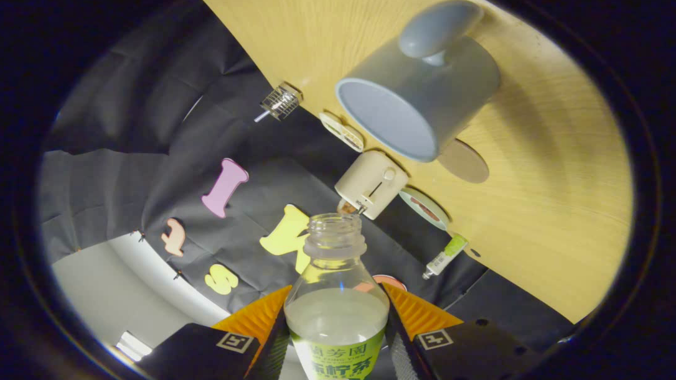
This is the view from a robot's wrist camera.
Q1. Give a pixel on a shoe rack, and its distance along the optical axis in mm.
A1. I don't see a shoe rack.

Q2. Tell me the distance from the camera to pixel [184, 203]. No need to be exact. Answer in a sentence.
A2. As far as I can tell, pixel [184, 203] is 813 mm from the camera.

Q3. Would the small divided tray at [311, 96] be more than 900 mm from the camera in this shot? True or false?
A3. I'd need a view that shows the small divided tray, and this one doesn't.

